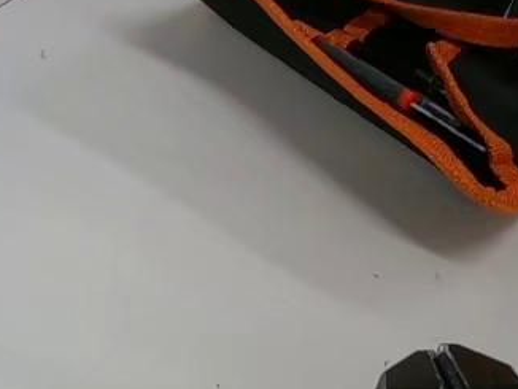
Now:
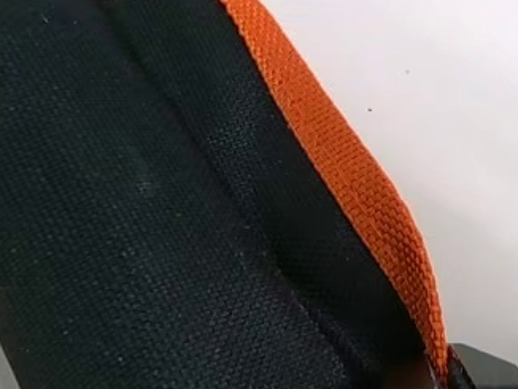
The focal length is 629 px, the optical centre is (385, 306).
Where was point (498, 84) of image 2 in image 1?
out of view
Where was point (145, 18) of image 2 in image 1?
out of view
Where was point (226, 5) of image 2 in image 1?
out of view
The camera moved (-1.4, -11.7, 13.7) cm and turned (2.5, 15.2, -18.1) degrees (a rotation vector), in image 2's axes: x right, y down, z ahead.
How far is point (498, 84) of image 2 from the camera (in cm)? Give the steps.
In image 1: out of view, so can't triangulate
Estimated depth ~ 20.0 cm
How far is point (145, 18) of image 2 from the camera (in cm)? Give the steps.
In image 1: out of view, so can't triangulate
Estimated depth ~ 11.9 cm
